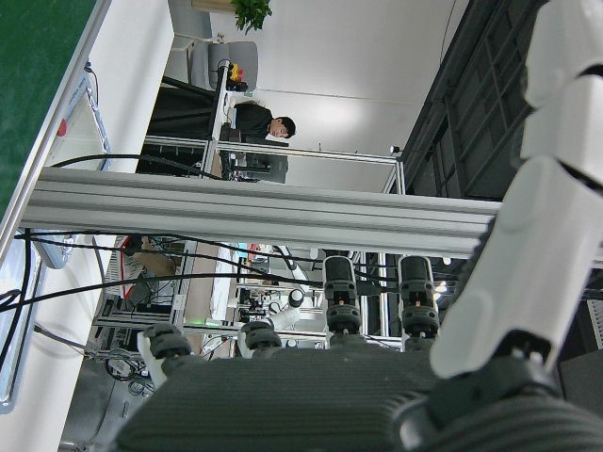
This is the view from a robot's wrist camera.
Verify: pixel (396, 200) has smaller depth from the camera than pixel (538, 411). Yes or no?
No.
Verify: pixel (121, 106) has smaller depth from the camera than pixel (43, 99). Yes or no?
No.
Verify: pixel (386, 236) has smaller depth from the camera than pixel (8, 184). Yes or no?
No.
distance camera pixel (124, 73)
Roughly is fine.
110 cm.
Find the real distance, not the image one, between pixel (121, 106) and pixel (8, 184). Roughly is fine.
90 cm.
